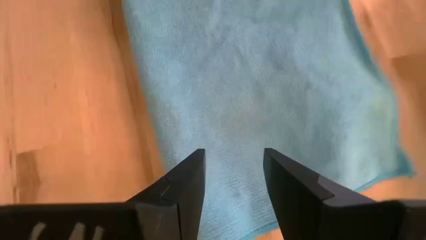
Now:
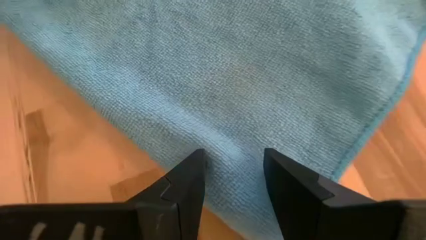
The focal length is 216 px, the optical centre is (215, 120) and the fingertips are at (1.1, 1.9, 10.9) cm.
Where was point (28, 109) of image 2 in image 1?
[20, 149]
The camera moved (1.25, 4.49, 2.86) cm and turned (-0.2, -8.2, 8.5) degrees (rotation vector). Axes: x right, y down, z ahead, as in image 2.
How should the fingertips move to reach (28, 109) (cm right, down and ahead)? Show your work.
In image 1: (20, 149)
Lens distortion: small
Corrected for the turn = (20, 149) rotated by (0.2, 8.2, -8.5) degrees = (75, 169)
Shift in y = 169 − 109 = 60 px
Pixels from centre = 169 − 120 = 49 px
Depth = (focal length × move down − pixels from centre × move ahead) / shift = (216 × 4.49 − 49 × 2.86) / 60 = (969.84 − 140.14) / 60 = 829.7 / 60 = 13.8 cm
Right of the camera ≈ -12.1 cm
Down from the camera ≈ -0.7 cm
From the fingertips = (right, down, depth) − fingertips = (-12.1, -0.7, 13.8) − (1.1, 1.9, 10.9) = (-13.2, -2.6, 2.9) cm
Between the fingers? no
